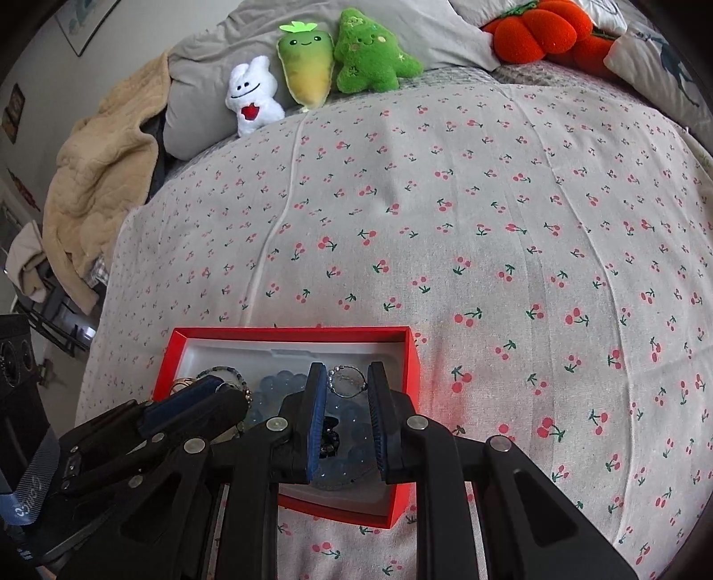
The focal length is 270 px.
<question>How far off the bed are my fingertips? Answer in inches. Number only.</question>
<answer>1.7</answer>
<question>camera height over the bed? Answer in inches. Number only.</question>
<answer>6.5</answer>
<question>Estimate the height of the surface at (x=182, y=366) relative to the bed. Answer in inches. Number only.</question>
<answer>1.4</answer>
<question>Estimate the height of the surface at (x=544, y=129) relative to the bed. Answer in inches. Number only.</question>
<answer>0.7</answer>
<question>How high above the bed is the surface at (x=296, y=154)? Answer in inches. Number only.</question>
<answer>0.8</answer>
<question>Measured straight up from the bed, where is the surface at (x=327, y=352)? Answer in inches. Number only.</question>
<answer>1.3</answer>
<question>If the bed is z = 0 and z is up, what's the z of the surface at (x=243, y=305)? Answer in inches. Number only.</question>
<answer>0.0</answer>
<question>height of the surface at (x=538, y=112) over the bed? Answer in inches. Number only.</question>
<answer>1.0</answer>
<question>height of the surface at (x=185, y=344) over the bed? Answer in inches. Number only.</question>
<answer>1.5</answer>
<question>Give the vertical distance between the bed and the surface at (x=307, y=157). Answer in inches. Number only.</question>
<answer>0.7</answer>
